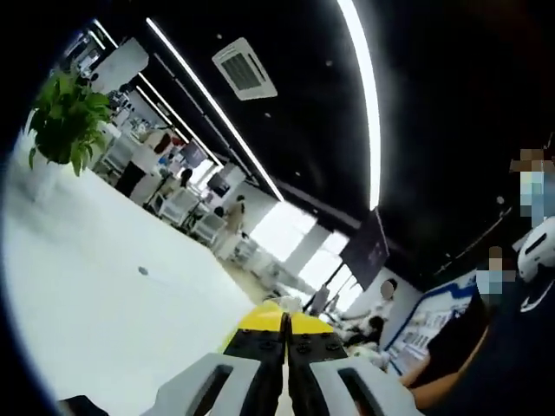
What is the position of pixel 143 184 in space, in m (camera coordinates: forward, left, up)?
(2.188, 2.265, 0.670)

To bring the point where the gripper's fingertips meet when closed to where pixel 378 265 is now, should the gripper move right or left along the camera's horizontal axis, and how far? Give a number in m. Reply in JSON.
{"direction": "right", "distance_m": 0.693}

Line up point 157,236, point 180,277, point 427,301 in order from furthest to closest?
point 427,301
point 157,236
point 180,277

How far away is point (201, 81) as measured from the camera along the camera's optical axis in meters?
2.61

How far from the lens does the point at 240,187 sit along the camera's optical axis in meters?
6.77

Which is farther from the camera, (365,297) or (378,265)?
(365,297)

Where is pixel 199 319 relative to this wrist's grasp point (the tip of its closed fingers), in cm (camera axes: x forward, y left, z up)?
(35.0, 27.3, -23.9)

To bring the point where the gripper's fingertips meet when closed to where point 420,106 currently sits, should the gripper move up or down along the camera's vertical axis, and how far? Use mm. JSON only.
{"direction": "up", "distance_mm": 1205}

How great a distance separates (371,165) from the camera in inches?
76.02

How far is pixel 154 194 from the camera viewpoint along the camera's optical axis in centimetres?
258.0

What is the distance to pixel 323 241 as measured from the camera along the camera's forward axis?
515.0 cm

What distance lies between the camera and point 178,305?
0.45m

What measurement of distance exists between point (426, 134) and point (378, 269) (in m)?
1.50

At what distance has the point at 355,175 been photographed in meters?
2.89

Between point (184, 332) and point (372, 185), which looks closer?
point (184, 332)

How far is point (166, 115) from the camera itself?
4400 mm

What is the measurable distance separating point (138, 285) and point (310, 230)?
5.15 meters

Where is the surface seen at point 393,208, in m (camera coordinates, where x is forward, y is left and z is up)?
(2.776, -1.823, 0.312)

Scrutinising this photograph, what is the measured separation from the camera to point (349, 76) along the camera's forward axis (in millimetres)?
1351

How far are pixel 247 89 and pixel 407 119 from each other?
6.672 feet

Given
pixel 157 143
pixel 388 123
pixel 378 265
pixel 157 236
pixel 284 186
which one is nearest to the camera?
pixel 157 236

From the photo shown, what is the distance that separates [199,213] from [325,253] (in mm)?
3389

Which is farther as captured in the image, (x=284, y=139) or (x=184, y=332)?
(x=284, y=139)

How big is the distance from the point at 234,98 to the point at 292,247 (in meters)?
4.12

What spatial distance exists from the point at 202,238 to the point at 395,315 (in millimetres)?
4716

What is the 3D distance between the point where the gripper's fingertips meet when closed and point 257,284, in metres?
4.90

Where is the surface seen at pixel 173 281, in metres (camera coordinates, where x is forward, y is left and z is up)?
(0.550, 0.407, -0.197)
